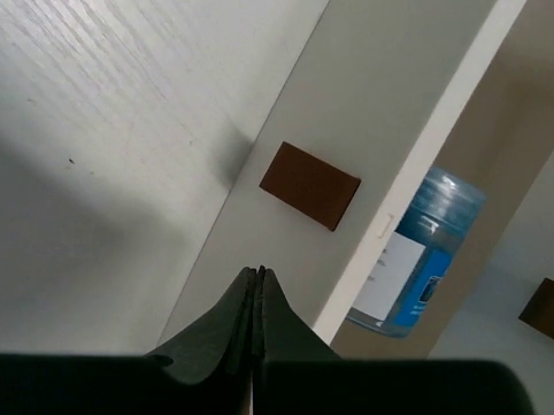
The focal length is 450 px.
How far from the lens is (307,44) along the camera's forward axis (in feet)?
0.645

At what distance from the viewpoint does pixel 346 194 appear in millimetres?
157

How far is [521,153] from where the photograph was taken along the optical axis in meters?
0.219

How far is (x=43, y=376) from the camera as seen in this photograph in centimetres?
3.2

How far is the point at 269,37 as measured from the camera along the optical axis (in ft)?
0.605

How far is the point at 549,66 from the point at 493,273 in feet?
0.354

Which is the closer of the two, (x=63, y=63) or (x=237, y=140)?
(x=63, y=63)

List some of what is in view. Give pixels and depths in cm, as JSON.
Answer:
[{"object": "open bottom drawer", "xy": [414, 47], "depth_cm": 15.9}, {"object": "white-and-blue label", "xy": [421, 250], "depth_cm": 17.7}]

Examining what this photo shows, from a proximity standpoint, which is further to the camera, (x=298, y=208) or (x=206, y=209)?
(x=206, y=209)

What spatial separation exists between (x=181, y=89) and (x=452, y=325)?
0.520ft

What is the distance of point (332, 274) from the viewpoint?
15.4 cm

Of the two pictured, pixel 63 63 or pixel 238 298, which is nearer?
pixel 238 298

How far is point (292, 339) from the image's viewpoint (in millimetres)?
86

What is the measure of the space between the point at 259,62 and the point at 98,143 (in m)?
0.072

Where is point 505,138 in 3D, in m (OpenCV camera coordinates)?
(0.117, -0.035, 0.232)

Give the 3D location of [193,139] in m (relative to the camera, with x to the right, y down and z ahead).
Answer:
(-0.034, -0.027, 0.182)

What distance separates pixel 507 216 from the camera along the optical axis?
20.7cm

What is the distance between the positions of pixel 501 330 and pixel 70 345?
0.185 m
